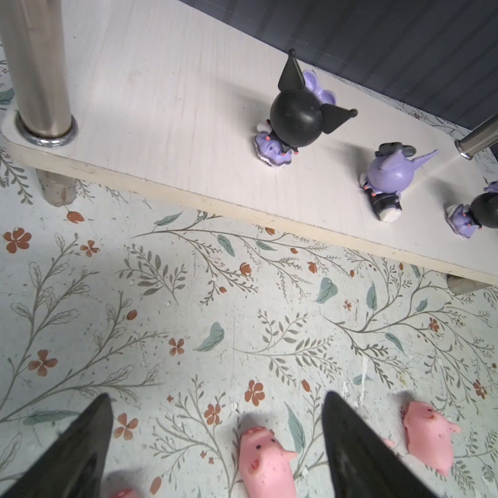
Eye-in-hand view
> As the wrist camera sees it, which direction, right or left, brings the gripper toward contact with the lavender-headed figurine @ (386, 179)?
right
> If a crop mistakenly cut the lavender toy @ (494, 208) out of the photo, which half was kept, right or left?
left
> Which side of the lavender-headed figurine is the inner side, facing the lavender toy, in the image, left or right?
right
